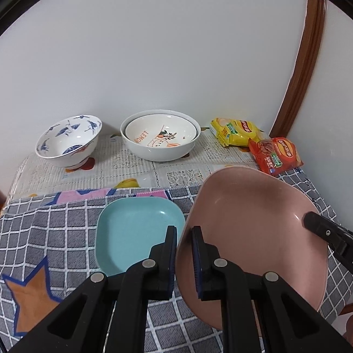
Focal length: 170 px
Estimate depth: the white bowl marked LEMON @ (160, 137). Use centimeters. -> 45.4 cm
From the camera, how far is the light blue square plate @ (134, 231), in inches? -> 10.3 in
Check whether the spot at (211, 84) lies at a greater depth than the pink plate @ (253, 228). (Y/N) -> Y
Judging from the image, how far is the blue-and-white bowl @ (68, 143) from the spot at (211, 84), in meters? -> 0.453 m
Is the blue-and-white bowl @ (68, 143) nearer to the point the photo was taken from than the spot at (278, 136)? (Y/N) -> Y
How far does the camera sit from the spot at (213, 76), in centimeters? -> 43.5 cm
